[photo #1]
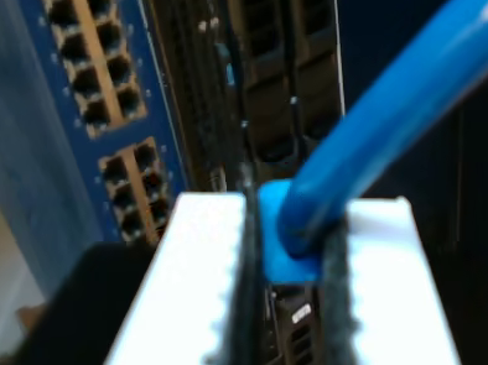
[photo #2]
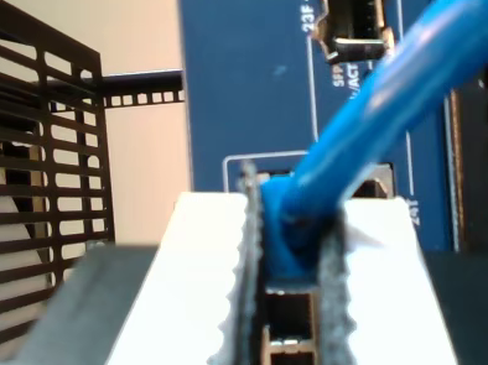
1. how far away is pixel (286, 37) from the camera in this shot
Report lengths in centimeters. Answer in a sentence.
Judging by eye, pixel (286, 37) is 13.6cm from the camera.
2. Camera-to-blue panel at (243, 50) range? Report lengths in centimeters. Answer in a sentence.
Along the camera's viewing axis, the blue panel at (243, 50) is 13.6cm out.
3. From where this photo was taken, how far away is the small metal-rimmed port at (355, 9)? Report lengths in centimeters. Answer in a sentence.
The depth of the small metal-rimmed port at (355, 9) is 13.5cm.
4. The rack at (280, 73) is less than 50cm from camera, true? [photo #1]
Yes
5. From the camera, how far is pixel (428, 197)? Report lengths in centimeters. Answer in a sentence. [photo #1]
The z-distance from the camera to pixel (428, 197) is 55.9cm.
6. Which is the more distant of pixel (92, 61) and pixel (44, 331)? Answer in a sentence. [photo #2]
When pixel (92, 61) and pixel (44, 331) are compared by camera distance, the farther is pixel (92, 61).
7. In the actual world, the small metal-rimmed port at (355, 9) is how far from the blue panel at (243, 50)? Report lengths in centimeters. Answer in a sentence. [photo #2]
The straight-line distance between the small metal-rimmed port at (355, 9) and the blue panel at (243, 50) is 2.1cm.
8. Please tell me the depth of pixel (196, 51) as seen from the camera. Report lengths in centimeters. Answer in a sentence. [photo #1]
Along the camera's viewing axis, pixel (196, 51) is 32.0cm out.
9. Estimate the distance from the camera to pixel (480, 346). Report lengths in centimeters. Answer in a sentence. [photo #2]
Pixel (480, 346) has a depth from the camera of 7.5cm.
